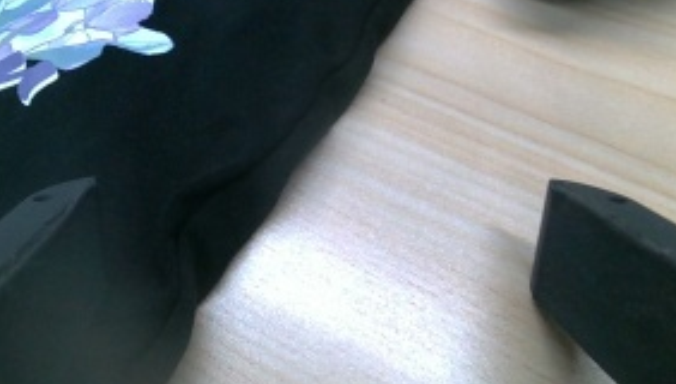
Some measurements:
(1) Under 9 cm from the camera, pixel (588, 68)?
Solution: no
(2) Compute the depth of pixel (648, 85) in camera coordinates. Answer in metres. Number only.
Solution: 0.130
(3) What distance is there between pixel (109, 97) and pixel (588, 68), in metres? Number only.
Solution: 0.113
